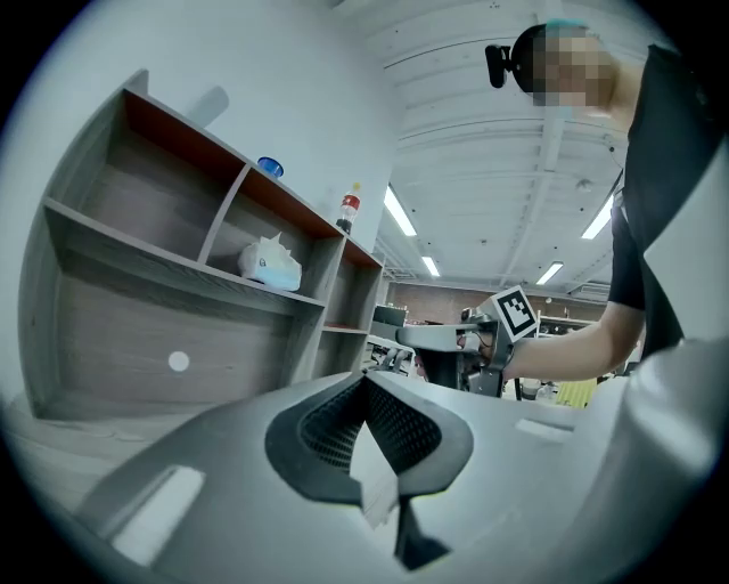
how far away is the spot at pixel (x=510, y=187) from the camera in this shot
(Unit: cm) It's about 158.1 centimetres away.
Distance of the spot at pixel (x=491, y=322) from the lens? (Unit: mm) It's roughly 190 millimetres from the lens.
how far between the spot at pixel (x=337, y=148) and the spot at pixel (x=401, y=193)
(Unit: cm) Somewhere around 212.0 centimetres.
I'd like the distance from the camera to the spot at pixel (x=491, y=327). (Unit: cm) Close to 19.3 centimetres.
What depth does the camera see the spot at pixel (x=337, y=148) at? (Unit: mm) Its depth is about 585 millimetres.
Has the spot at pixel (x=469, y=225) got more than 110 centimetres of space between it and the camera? yes
